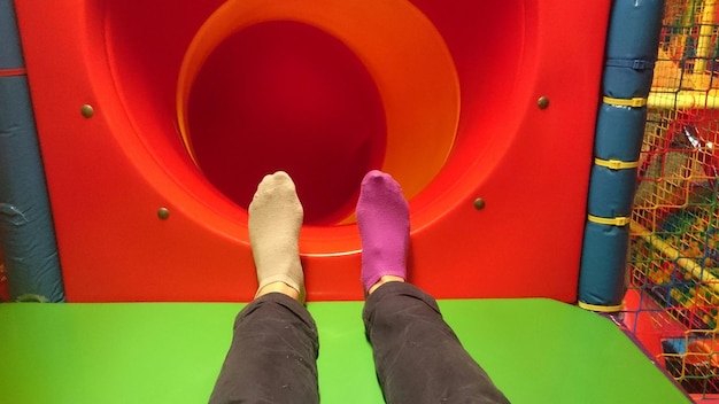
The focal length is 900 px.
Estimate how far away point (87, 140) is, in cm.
155.8
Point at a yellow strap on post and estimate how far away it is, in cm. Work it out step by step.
Pixel: (601, 308)
Endpoints: (577, 304), (623, 308)
Apparent size = √((623 - 577)² + (308 - 304)²) = 46 px
True size ≈ 8.5 cm
Distance = focal length · true size / apparent size = 900 · 8.5 / 46 = 166.3 cm
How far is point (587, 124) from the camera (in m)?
1.59
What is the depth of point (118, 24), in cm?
158.2
